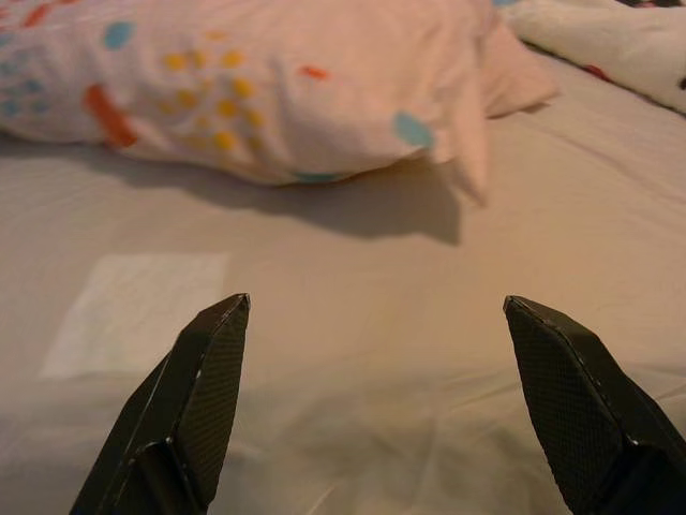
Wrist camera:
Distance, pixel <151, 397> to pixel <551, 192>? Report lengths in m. 0.402 m
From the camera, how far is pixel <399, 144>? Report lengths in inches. 10.5 in
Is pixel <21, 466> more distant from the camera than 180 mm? yes
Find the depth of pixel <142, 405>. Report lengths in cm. 7.1 cm
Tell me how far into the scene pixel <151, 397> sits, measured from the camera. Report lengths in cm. 7.2 cm
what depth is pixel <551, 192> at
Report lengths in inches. 15.6 in
